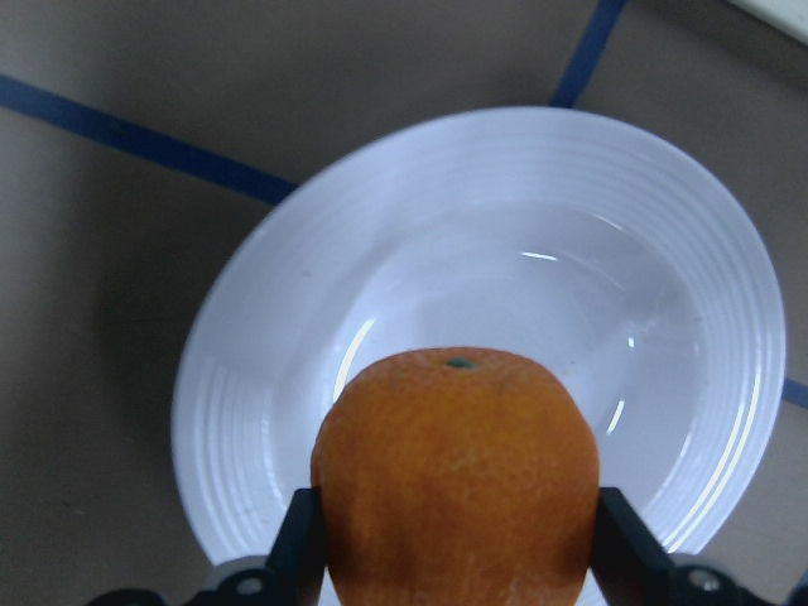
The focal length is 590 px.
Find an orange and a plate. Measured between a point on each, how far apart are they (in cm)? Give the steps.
Orange: at (456, 453), depth ≈ 12.3 cm
Plate: at (557, 236), depth ≈ 20.7 cm
Offset in the image plane ≈ 7.0 cm
Depth offset = 20.7 − 12.3 = 8.4 cm
Straight-line distance = √(offset in the image plane² + depth offset²) = √(7.0² + 8.4²) = 10.9 cm
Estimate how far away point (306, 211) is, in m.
0.179
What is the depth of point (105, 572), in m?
0.243
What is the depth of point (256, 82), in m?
0.196
